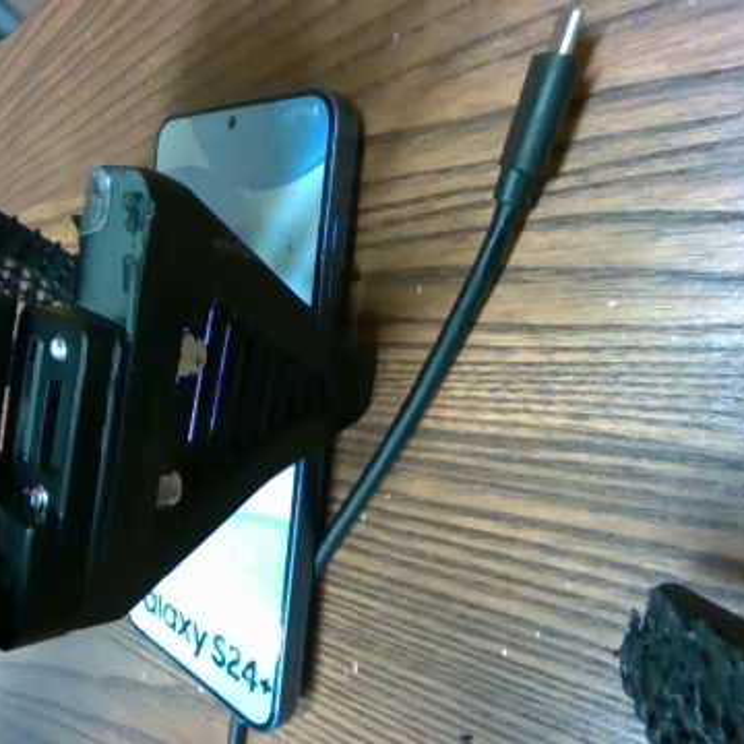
The phone seen at (263, 197): which way does the charger seen at (432, 356) have to move to get there, right or left? Answer: left
Looking at the photo, should the gripper move up or down to increase its distance from the phone seen at (263, 197)? Answer: down
Tell me whether the charger seen at (432, 356) needs to go down or up in the image to reach the phone seen at (263, 197). Answer: up
